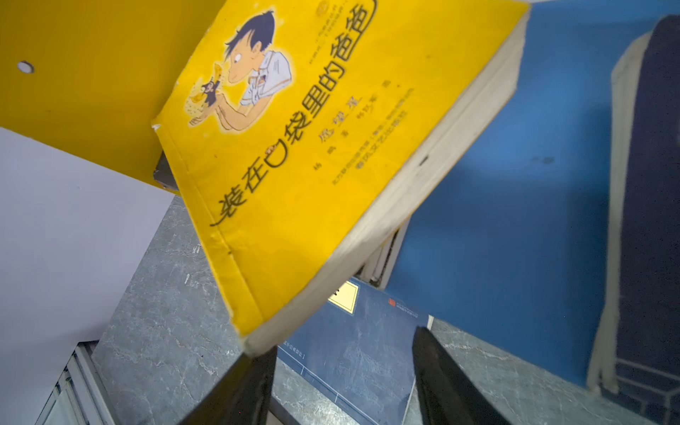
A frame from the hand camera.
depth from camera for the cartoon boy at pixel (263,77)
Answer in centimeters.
13.6 centimeters, roughly.

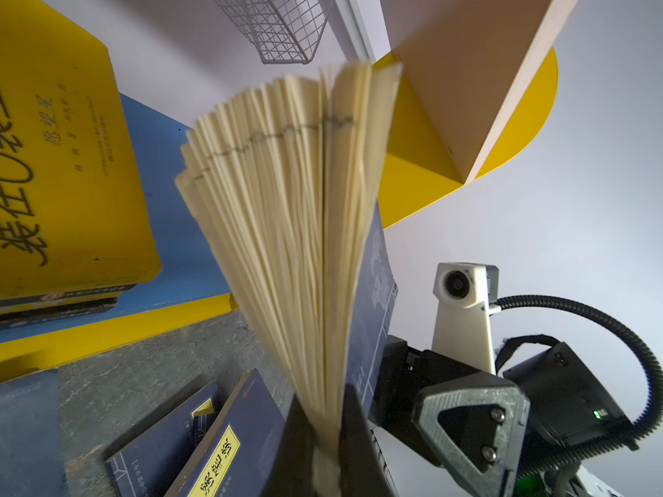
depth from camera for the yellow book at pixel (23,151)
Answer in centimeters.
11.6 centimeters, roughly.

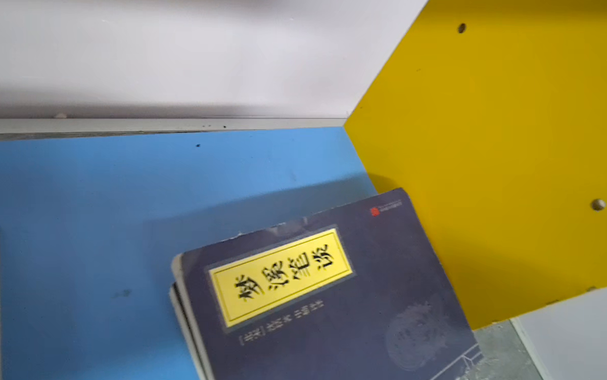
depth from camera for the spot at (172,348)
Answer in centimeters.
18.3 centimeters, roughly.

